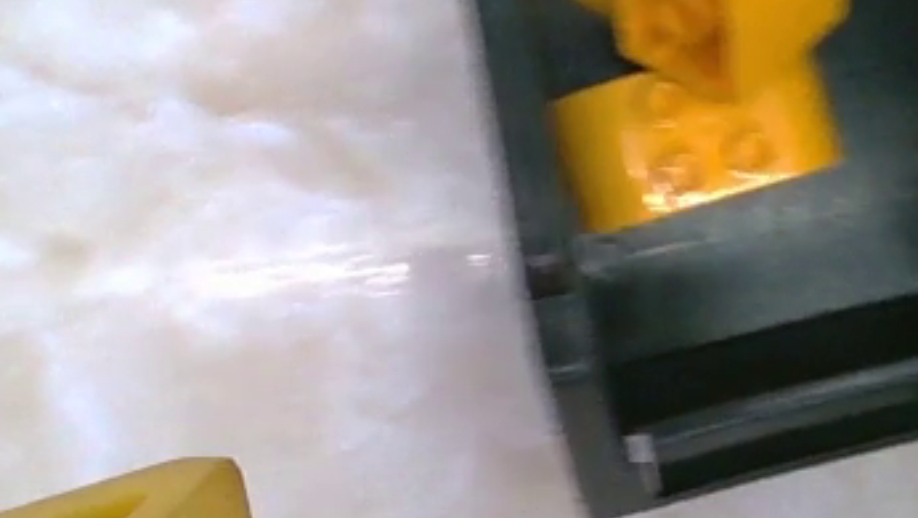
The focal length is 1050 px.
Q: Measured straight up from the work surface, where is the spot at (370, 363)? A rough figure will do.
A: Its height is 0 millimeters.
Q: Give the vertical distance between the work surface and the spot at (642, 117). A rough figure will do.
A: It's 22 millimeters up.
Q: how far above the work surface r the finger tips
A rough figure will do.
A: The drop is 155 millimeters.
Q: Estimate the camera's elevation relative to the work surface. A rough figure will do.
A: The camera is at 250 millimeters.
